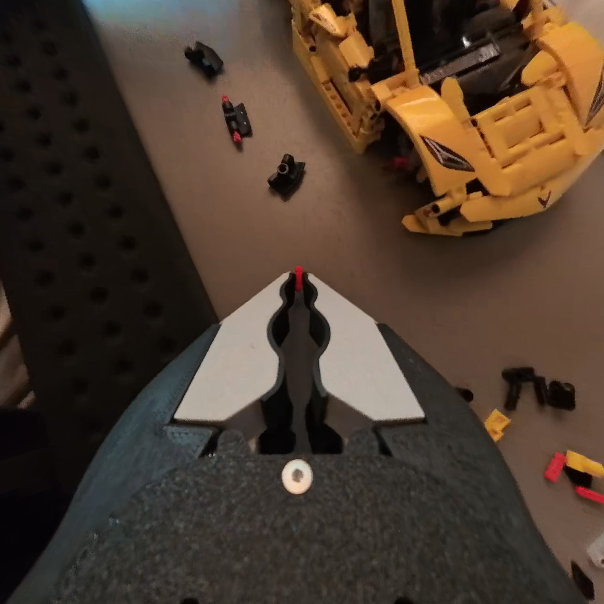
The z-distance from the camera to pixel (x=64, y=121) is 0.16 m.
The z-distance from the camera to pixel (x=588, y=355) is 0.15 m.
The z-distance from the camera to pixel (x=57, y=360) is 0.13 m.
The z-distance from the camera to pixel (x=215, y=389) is 0.07 m.
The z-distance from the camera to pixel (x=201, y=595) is 0.04 m.
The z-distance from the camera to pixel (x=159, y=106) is 0.18 m.
